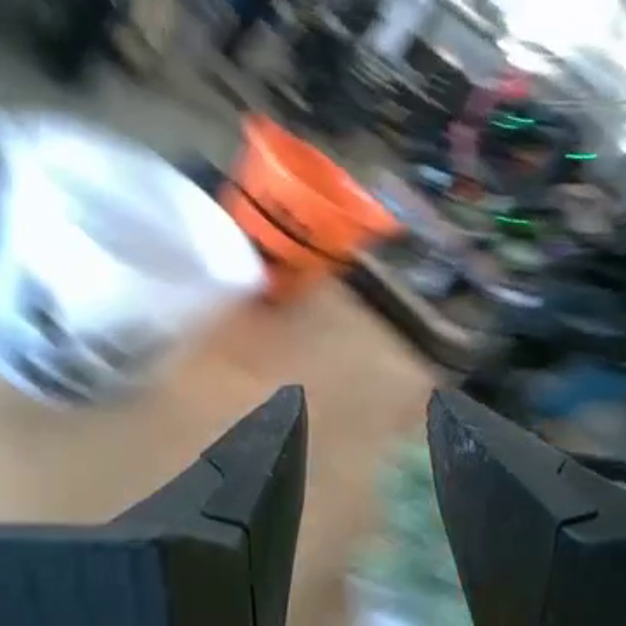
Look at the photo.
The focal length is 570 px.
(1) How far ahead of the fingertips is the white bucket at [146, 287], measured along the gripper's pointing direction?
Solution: Roughly 0.169 m ahead of the tips.
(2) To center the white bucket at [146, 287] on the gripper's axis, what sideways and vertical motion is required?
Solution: You'd move 0.097 m left and 0.026 m down.
